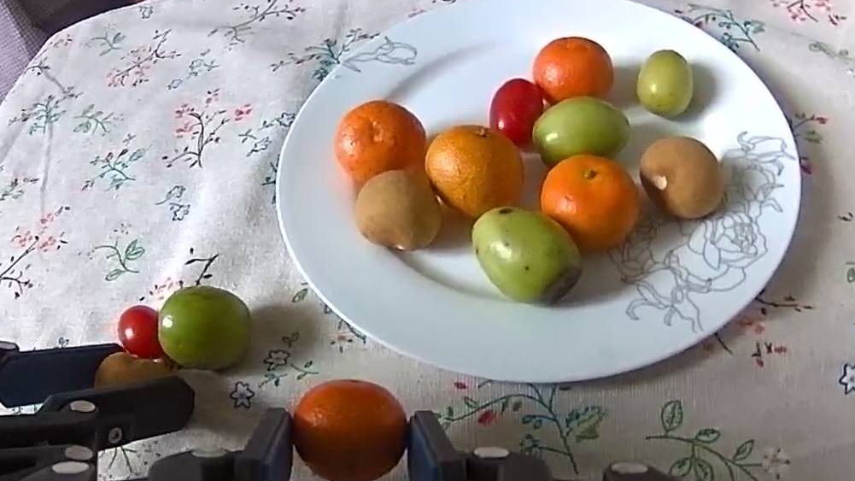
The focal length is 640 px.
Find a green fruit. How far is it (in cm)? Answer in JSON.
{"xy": [528, 258], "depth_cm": 18.5}
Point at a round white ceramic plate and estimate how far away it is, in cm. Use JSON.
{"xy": [652, 296], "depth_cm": 18.3}
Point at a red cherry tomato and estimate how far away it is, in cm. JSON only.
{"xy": [518, 100], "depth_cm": 23.4}
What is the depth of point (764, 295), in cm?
17.9
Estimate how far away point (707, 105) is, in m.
0.222
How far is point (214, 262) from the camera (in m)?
0.255
